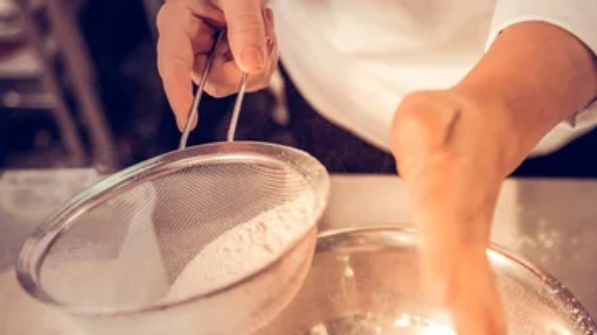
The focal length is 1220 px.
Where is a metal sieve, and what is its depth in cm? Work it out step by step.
Location: (183, 243)
Endpoints: (42, 299), (329, 184)
Apparent size = √((329 − 42)² + (299 − 184)²) = 309 px
True size ≈ 18.5 cm
Depth = focal length × true size / apparent size = 1220 × 18.5 / 309 = 73.0 cm
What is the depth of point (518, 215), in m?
0.894
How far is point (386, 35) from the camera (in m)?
0.987
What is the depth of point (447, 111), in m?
0.584
